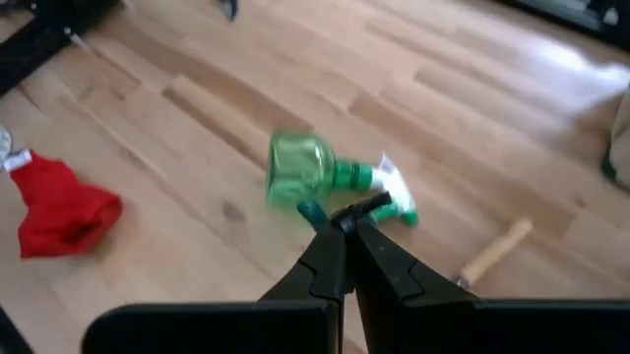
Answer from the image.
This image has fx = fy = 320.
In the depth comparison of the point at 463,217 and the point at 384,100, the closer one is the point at 463,217.
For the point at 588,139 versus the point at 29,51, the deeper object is the point at 29,51.
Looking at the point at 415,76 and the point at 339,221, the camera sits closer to the point at 339,221.
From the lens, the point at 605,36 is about 422 millimetres away.
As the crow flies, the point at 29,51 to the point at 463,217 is 707 millimetres.
